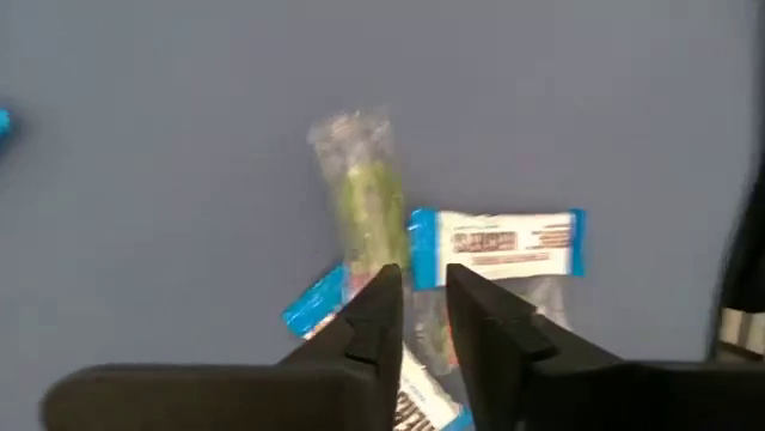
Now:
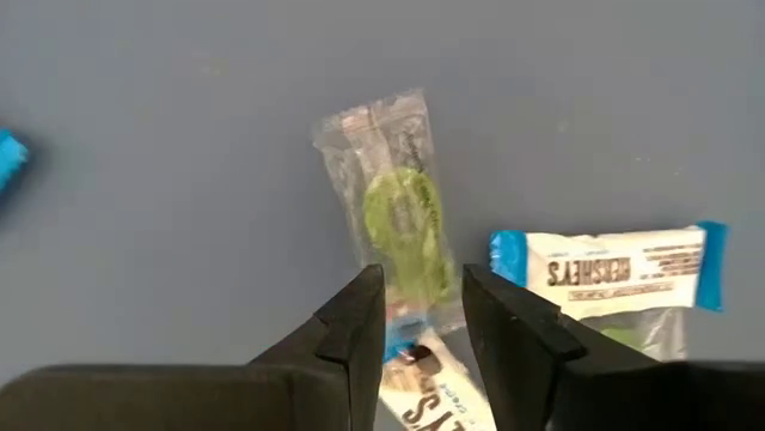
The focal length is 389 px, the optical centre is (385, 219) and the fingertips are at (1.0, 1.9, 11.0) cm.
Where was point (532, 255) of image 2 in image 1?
[443, 227]
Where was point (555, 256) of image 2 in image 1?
[459, 229]
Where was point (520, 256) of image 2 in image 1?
[434, 228]
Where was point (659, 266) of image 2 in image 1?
[539, 240]
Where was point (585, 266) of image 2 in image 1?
[482, 237]
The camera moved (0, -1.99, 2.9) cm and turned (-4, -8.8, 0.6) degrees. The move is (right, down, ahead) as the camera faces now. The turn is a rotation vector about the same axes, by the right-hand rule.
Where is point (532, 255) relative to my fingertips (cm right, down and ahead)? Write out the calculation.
In image 1: (443, 227)
Lens distortion: small
Corrected for the turn = (443, 227) rotated by (4, 8.8, -0.6) degrees = (506, 199)
Shift in y = 199 - 255 = -56 px
Pixels from centre = 199 - 219 = -20 px
Depth = (focal length * move down - pixels from centre * move ahead) / shift = (389 * (-1.99) - (-20) * 2.9) / (-56) = (-774.11 - (-58)) / (-56) = -716.11 / (-56) = 12.8 cm
Right of the camera = (x - centre x) * depth / focal length = (532 - 385) * 12.8 / 389 = 4.8 cm
Down from the camera = (y - centre y) * depth / focal length = (255 - 219) * 12.8 / 389 = 1.2 cm
From the fingertips = (right, down, depth) - fingertips = (4.8, 1.2, 12.8) - (1.0, 1.9, 11.0) = (3.8, -0.7, 1.8) cm
Between the fingers? no
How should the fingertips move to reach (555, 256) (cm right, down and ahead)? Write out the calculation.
In image 1: (459, 229)
Lens distortion: small
Corrected for the turn = (459, 229) rotated by (4, 8.8, -0.6) degrees = (523, 200)
Shift in y = 200 - 256 = -56 px
Pixels from centre = 200 - 219 = -19 px
Depth = (focal length * move down - pixels from centre * move ahead) / shift = (389 * (-1.99) - (-19) * 2.9) / (-56) = (-774.11 - (-55.1)) / (-56) = -719.01 / (-56) = 12.8 cm
Right of the camera = (x - centre x) * depth / focal length = (555 - 385) * 12.8 / 389 = 5.6 cm
Down from the camera = (y - centre y) * depth / focal length = (256 - 219) * 12.8 / 389 = 1.2 cm
From the fingertips = (right, down, depth) - fingertips = (5.6, 1.2, 12.8) - (1.0, 1.9, 11.0) = (4.6, -0.7, 1.8) cm
Between the fingers? no
